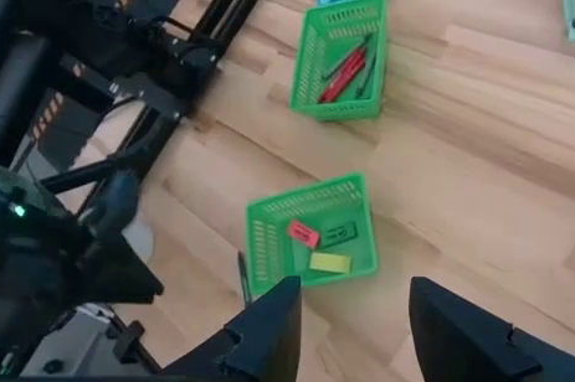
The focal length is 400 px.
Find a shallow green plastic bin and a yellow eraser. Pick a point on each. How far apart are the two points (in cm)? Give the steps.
Shallow green plastic bin: pixel (327, 204), depth ≈ 49.5 cm
Yellow eraser: pixel (327, 262), depth ≈ 48.3 cm
Offset across the image ≈ 7.0 cm
Depth offset = 49.5 - 48.3 = 1.2 cm
Total distance = √(offset across the image² + depth offset²) = √(7.0² + 1.2²) = 7.1 cm
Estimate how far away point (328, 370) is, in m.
0.459
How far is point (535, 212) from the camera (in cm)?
41.1
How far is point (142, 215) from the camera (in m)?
0.648
